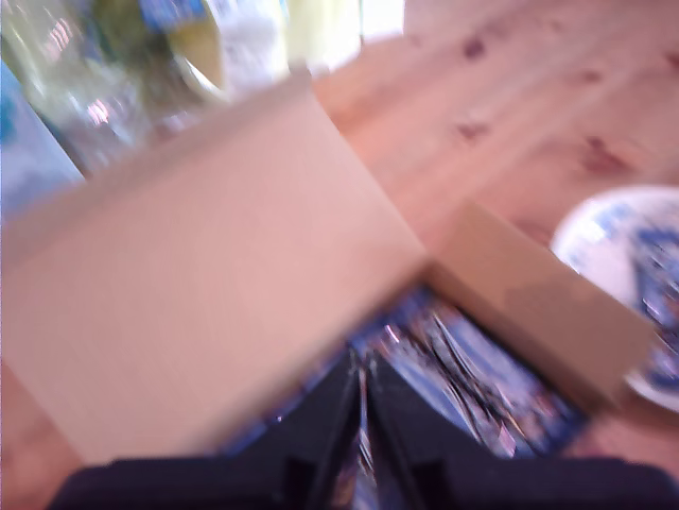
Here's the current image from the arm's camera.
- Which object, the surface at (557, 120) or the surface at (472, 266), has more distance to the camera? Reply in plain English.
- The surface at (557, 120) sits farther back.
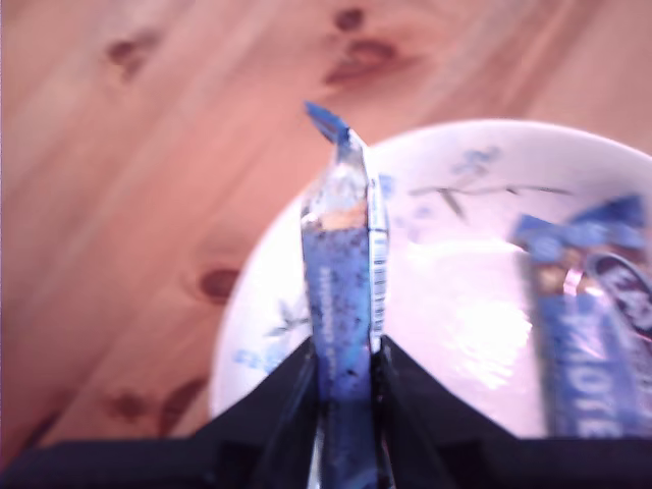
- Which object, the surface at (287, 439) or the surface at (440, 17), has more distance to the camera? Reply in plain English.
- The surface at (440, 17) sits farther back.
